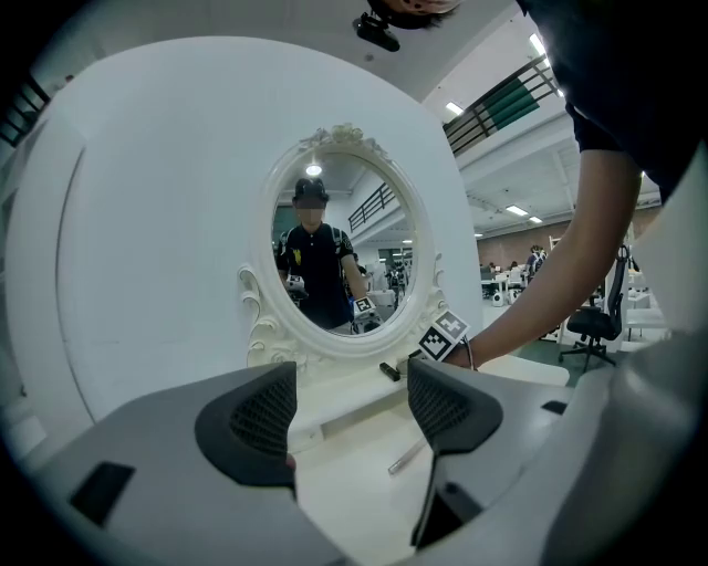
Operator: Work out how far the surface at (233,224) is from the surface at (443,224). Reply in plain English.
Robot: The estimated distance from the surface at (443,224) to the surface at (233,224) is 28.5 inches.
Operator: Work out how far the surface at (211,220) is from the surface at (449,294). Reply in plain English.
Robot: The estimated distance from the surface at (449,294) to the surface at (211,220) is 32.3 inches.
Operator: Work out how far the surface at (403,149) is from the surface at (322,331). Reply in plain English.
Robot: The estimated distance from the surface at (322,331) to the surface at (403,149) is 28.6 inches.
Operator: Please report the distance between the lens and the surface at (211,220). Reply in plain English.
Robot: Looking through the camera, the surface at (211,220) is about 12.8 inches away.
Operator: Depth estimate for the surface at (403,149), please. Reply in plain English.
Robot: The surface at (403,149) appears at a camera distance of 21.9 inches.
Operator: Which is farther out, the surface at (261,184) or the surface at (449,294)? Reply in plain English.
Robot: Between the surface at (261,184) and the surface at (449,294), the greater distance from the camera belongs to the surface at (449,294).
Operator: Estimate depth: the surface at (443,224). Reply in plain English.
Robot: The camera sees the surface at (443,224) at a depth of 24.6 inches.
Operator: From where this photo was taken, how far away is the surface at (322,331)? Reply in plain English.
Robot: From the lens, the surface at (322,331) is about 16.5 inches away.
